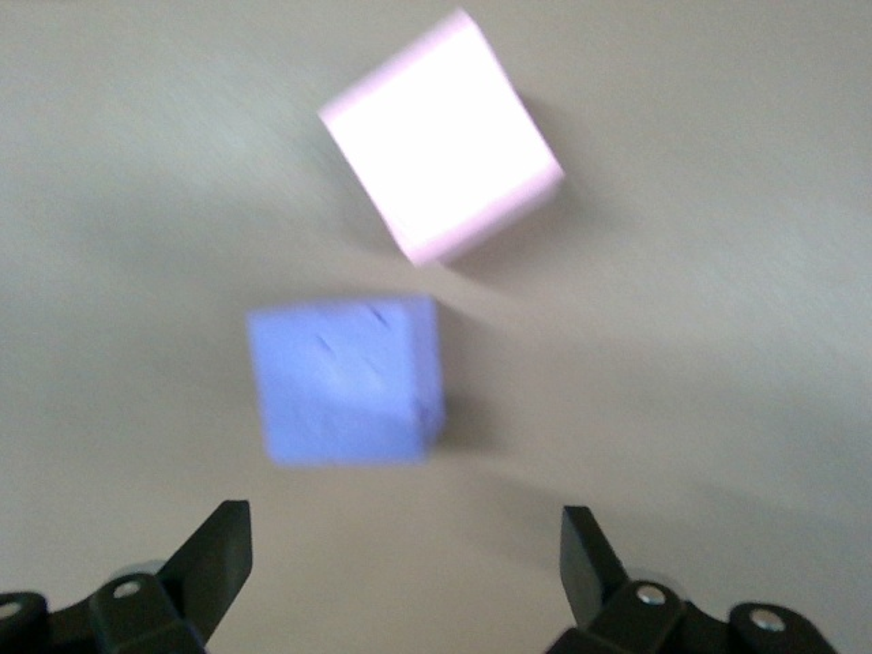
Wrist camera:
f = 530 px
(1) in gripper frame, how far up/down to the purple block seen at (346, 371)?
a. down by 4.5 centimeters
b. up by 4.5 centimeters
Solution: b
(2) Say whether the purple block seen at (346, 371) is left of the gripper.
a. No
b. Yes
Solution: b
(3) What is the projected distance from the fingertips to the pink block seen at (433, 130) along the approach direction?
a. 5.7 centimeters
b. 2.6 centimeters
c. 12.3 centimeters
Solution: b
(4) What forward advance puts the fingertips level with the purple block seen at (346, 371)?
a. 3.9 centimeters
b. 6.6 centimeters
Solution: a
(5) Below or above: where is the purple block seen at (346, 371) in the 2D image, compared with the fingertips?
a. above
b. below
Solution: a
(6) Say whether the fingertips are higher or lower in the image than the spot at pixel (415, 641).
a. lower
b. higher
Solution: b
